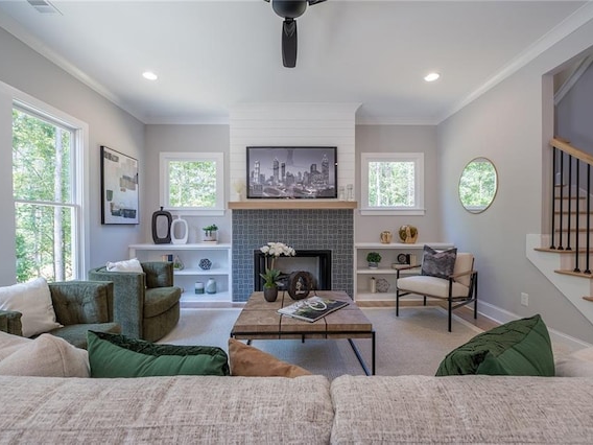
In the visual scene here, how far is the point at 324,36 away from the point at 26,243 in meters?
3.27

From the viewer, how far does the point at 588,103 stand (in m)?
3.19

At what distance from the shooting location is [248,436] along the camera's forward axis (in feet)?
1.82

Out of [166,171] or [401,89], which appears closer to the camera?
[401,89]

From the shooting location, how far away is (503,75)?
3143mm

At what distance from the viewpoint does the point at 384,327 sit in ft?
10.3

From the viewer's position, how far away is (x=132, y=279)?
262cm

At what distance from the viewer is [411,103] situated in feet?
13.2

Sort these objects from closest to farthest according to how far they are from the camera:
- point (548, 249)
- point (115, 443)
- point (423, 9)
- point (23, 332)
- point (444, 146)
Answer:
point (115, 443), point (23, 332), point (423, 9), point (548, 249), point (444, 146)

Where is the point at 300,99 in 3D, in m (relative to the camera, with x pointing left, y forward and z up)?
(-0.05, 3.85, 1.68)

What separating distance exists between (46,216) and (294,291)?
2.57m

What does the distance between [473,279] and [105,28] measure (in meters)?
4.48

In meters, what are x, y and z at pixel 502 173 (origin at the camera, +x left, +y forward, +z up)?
(-2.37, 3.23, 0.56)

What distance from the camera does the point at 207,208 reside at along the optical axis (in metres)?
4.54

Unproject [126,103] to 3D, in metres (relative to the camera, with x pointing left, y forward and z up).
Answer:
(2.37, 3.92, 1.66)

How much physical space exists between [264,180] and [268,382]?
3551 mm

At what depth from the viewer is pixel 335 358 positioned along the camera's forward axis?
2394 millimetres

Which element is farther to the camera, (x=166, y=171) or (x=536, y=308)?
(x=166, y=171)

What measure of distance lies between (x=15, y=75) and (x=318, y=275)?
3.83m

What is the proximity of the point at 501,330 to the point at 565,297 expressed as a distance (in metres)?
2.26

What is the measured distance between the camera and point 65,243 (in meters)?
3.00

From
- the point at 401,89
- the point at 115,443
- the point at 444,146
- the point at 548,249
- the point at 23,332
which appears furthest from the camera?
the point at 444,146
